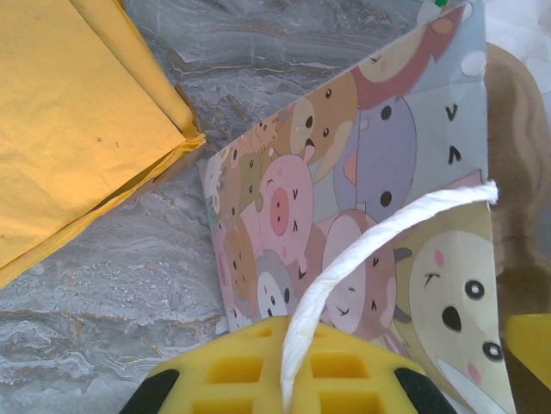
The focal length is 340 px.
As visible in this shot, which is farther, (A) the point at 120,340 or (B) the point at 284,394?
(A) the point at 120,340

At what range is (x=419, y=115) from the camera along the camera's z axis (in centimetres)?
11.5

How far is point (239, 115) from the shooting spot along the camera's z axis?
1.256 feet

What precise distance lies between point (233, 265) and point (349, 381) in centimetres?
23.7

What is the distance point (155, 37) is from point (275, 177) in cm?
26.0

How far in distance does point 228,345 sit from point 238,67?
14.66 inches

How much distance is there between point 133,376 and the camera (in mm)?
312

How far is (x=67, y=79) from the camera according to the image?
0.273m

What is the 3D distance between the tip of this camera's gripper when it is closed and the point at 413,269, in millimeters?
51

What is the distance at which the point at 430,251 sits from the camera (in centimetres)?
10.8

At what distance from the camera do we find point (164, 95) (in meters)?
0.305

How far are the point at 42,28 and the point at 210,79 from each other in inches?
6.15

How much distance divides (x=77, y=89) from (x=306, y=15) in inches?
11.66

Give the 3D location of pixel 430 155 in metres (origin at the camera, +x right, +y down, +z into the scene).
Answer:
(0.050, -0.017, 0.112)

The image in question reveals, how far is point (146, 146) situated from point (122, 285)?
135mm

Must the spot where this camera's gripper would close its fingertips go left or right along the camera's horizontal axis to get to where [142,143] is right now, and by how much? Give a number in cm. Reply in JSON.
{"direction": "left", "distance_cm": 11.8}

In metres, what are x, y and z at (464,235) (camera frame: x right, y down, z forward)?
(0.053, 0.008, 0.097)

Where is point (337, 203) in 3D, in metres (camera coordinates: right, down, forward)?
(0.027, -0.002, 0.156)

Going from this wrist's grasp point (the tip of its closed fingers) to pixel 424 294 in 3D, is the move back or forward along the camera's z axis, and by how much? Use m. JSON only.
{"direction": "forward", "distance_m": 0.018}

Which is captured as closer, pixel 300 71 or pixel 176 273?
pixel 176 273

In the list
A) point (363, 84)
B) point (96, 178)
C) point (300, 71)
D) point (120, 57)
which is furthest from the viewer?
point (300, 71)

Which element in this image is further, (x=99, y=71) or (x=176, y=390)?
(x=99, y=71)

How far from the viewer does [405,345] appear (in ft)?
0.386

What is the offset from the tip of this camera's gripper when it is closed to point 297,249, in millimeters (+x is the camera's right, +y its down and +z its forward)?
(8, -12, 93)

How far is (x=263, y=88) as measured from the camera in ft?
1.304

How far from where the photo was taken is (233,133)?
1.238 feet

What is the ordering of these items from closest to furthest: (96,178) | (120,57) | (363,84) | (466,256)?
(466,256), (363,84), (96,178), (120,57)
